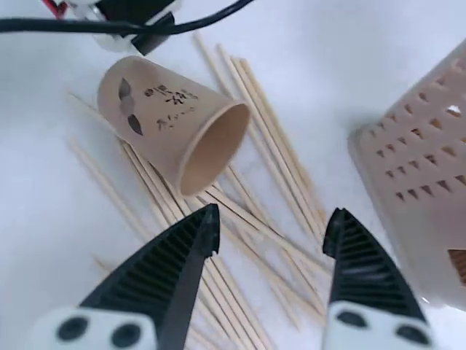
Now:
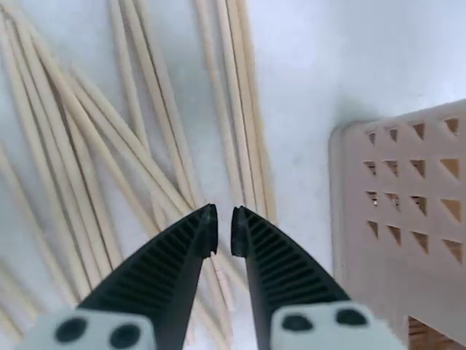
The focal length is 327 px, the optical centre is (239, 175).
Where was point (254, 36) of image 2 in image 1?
[270, 101]
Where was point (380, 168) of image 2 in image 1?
[386, 154]
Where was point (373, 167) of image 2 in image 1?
[381, 152]
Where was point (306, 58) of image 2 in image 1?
[310, 100]
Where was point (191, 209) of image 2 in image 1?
[266, 228]
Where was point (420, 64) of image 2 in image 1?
[399, 71]
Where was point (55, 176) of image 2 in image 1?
hidden
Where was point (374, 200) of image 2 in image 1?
[392, 178]
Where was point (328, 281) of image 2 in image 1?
on the gripper
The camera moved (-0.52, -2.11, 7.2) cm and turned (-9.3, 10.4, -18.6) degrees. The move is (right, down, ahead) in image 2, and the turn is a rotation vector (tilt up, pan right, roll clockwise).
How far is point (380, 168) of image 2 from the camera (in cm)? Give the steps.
In image 1: (386, 154)
Lens distortion: small
Corrected for the turn = (386, 154) rotated by (9.3, -10.4, 18.6) degrees = (329, 140)
Disparity in x = 329 - 380 = -51 px
Pixels from centre = 329 - 239 = 90 px
Depth = (focal length * move right - pixels from centre * move ahead) / disparity = (327 * (-0.52) - 90 * 7.2) / (-51) = (-170.04 - 648) / (-51) = -818.04 / (-51) = 16.0 cm
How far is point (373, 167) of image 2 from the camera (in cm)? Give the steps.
In image 1: (381, 152)
Lens distortion: small
Corrected for the turn = (381, 152) rotated by (9.3, -10.4, 18.6) degrees = (325, 137)
Disparity in x = 325 - 373 = -48 px
Pixels from centre = 325 - 239 = 86 px
Depth = (focal length * move right - pixels from centre * move ahead) / disparity = (327 * (-0.52) - 86 * 7.2) / (-48) = (-170.04 - 619.2) / (-48) = -789.24 / (-48) = 16.4 cm
